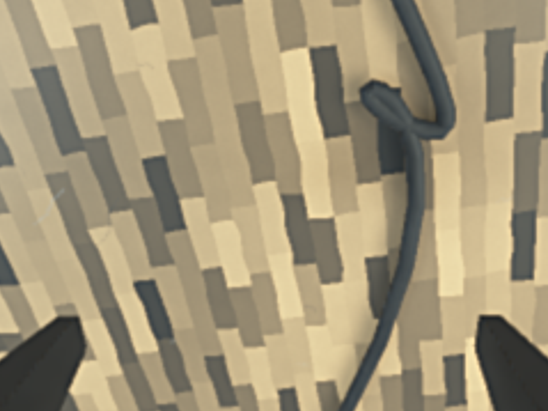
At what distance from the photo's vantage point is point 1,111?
0.644ft

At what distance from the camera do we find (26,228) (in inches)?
8.60

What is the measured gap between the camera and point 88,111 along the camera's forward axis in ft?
0.636

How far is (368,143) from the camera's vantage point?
192 millimetres

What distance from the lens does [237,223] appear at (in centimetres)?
21.1

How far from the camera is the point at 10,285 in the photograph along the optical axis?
9.14 inches
